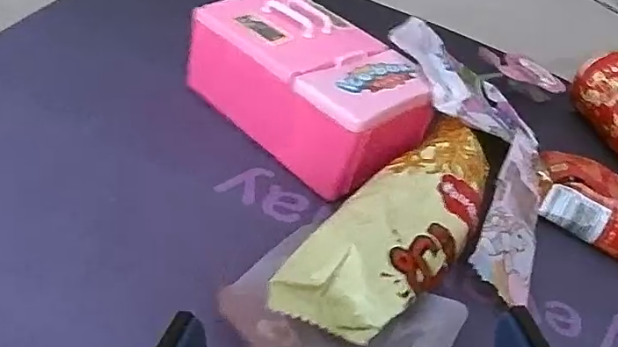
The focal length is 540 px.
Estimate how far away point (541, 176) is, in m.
0.270
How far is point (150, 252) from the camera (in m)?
0.188
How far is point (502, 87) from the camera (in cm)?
38.3
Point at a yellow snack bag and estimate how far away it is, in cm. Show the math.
Position in the image: (396, 243)
Edge pixels: (350, 196), (432, 285)
Span in pixels = sqrt((432 - 350)**2 + (285 - 196)**2) = 121 px
Physical span ~ 4.4 cm
Depth = focal length * physical span / span in pixels = 540 * 4.4 / 121 = 19.6 cm
